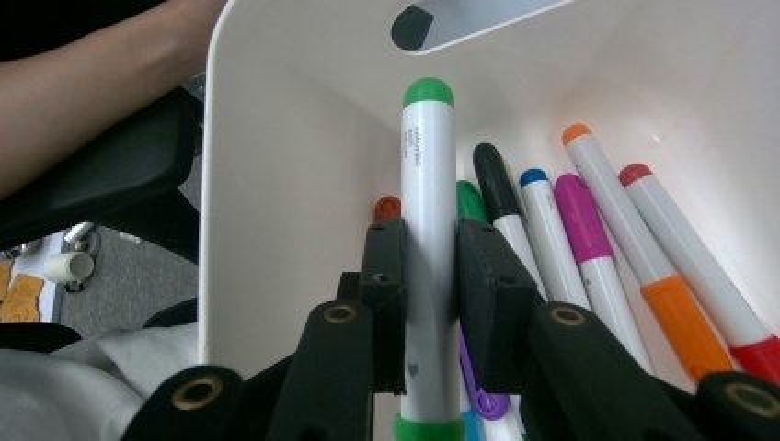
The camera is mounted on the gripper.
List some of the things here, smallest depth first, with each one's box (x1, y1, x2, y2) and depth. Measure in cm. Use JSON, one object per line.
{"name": "white plastic bin", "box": [201, 0, 780, 377], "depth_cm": 15.5}
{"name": "red marker", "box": [620, 164, 780, 384], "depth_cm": 15.9}
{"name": "orange marker", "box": [563, 125, 734, 382], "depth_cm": 16.2}
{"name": "purple marker", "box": [458, 329, 510, 421], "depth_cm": 18.0}
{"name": "purple marker", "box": [554, 173, 653, 373], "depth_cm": 18.6}
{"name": "blue marker", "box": [519, 169, 591, 309], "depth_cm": 19.5}
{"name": "orange marker", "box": [373, 195, 401, 222], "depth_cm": 21.6}
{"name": "black chair", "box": [0, 88, 202, 263], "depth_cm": 27.9}
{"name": "white cup", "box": [42, 252, 94, 283], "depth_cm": 114.0}

